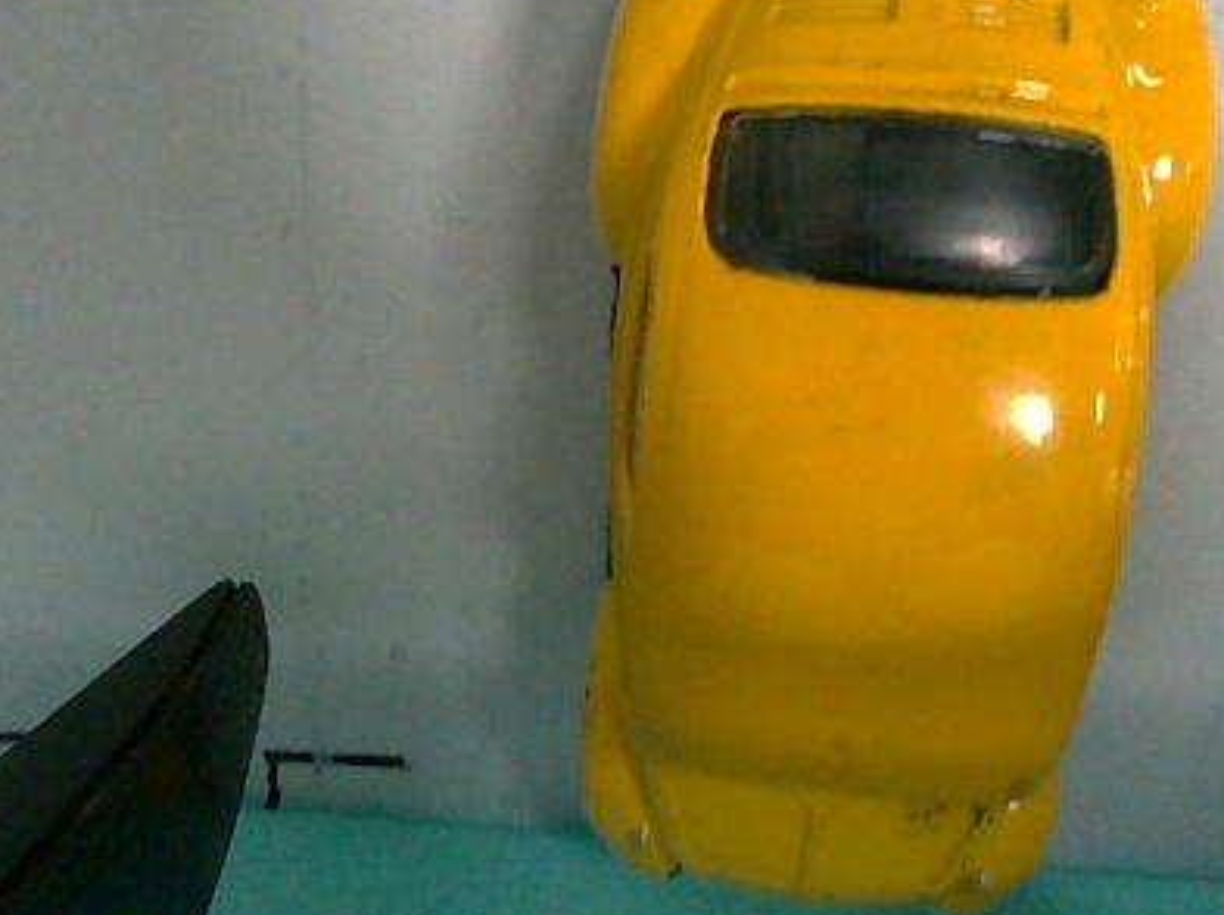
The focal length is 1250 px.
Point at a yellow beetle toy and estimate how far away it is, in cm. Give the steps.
Location: (886, 468)
Opposite edges: (612, 321), (1152, 370)
Size in pixels = √((1152 − 612)² + (370 − 321)²) = 542 px
Actual size ≈ 3.6 cm
Distance = focal length × actual size ÷ size in pixels = 1250 × 3.6 ÷ 542 = 8.3 cm
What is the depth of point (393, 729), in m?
0.144
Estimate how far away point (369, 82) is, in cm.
11.3
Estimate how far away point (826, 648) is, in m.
0.083
